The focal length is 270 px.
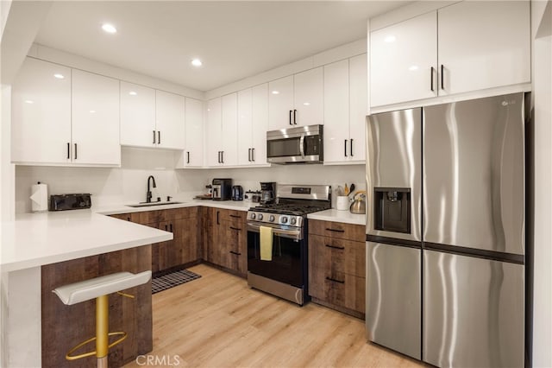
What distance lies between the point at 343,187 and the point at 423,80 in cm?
142

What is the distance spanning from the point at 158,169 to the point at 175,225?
0.98m

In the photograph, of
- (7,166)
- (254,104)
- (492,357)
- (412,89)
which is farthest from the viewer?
(254,104)

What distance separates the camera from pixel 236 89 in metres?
3.78

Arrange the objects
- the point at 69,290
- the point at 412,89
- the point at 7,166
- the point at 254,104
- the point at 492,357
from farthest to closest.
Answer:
the point at 254,104 > the point at 7,166 > the point at 412,89 > the point at 492,357 > the point at 69,290

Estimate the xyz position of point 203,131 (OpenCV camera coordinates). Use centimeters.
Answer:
(-113, -82, 427)

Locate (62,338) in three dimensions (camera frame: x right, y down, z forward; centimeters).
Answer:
(-123, 89, 156)

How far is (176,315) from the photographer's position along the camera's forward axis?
2.49 meters

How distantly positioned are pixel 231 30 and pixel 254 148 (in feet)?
4.82

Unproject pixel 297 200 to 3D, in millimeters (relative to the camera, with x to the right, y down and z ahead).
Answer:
(277, 212, 3414)

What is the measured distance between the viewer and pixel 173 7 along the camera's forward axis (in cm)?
208

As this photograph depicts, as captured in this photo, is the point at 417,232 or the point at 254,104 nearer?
the point at 417,232

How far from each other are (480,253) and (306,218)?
1.41 meters

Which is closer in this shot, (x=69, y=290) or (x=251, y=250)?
(x=69, y=290)

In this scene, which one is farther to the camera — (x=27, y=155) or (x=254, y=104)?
(x=254, y=104)

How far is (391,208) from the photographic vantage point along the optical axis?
6.57 feet

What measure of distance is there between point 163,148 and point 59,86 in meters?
1.27

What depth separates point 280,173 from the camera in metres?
3.69

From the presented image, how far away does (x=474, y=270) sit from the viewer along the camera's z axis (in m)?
1.66

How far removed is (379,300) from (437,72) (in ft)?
5.55

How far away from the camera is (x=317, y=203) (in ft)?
10.7

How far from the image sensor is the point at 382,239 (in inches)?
79.2

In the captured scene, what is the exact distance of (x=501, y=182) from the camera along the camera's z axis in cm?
157
